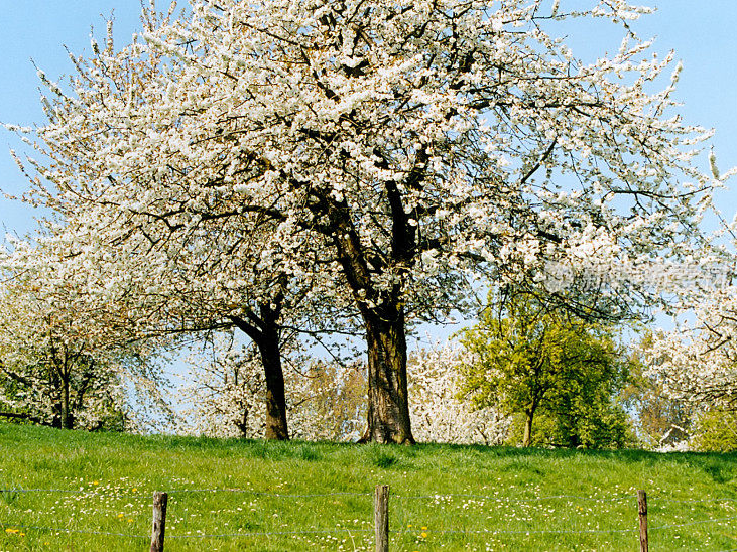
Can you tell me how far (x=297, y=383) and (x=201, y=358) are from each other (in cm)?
601

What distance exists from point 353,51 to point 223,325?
11.2 meters

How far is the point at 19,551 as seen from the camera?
8.68 meters

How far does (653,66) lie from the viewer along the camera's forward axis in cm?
1561

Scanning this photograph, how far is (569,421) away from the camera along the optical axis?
35.9 meters

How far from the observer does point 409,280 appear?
16054 mm

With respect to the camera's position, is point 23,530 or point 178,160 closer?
point 23,530

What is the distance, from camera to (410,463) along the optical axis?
48.4 feet

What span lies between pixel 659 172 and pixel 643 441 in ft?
132

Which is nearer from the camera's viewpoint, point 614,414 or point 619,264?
point 619,264

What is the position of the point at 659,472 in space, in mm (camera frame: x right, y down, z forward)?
(7154, 4839, 16159)

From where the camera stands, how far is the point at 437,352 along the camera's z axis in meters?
42.1

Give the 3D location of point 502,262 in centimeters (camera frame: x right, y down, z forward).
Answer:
(288, -29, 1410)

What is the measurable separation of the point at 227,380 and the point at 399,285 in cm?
2163

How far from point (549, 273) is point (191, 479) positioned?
8.60 meters

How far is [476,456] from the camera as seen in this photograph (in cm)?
1597

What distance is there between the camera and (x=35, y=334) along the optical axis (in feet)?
102

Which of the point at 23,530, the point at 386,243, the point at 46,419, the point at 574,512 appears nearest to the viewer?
the point at 23,530

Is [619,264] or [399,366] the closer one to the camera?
[619,264]

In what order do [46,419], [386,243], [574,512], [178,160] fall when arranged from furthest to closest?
[46,419] > [386,243] > [178,160] > [574,512]

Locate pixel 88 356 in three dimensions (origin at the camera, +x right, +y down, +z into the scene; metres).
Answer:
(-14.07, 4.02, 32.84)

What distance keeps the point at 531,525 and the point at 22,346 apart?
29.4 m

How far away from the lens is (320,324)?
2291 centimetres
